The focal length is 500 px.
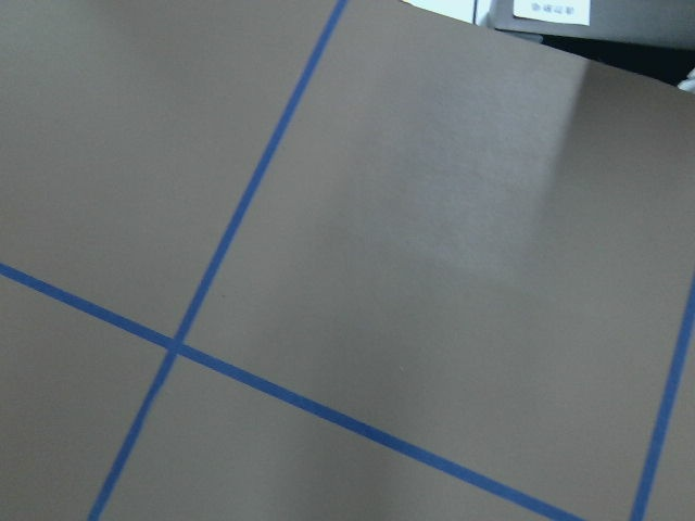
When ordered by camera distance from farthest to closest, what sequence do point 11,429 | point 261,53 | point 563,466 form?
point 261,53
point 11,429
point 563,466

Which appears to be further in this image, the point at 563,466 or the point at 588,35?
the point at 588,35

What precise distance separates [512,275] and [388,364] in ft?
0.441

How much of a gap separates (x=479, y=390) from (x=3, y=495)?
0.412m

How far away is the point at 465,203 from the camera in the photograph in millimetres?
461

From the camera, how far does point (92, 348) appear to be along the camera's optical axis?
1.471 feet

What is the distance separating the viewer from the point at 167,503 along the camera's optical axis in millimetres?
414

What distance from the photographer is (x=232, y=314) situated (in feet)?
1.473

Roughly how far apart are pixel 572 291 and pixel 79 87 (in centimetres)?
51.9

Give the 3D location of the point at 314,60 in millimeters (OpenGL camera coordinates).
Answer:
(-35, 200, -505)

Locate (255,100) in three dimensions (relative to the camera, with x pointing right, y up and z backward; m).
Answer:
(-0.092, 0.157, -0.499)

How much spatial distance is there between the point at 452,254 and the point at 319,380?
0.161 meters

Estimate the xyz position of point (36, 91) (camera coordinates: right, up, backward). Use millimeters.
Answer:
(-322, 173, -516)

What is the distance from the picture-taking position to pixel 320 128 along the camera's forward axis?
1.599 feet

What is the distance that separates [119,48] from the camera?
52.2cm

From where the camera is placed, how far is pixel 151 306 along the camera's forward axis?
1.492ft

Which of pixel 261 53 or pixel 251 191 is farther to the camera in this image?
pixel 261 53

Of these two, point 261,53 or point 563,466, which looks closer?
point 563,466

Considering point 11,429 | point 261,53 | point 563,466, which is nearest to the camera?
point 563,466

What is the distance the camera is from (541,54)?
492mm

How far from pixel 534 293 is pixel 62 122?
0.486m

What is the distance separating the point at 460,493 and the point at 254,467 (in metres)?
0.170

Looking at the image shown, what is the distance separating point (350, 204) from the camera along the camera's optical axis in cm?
46.7
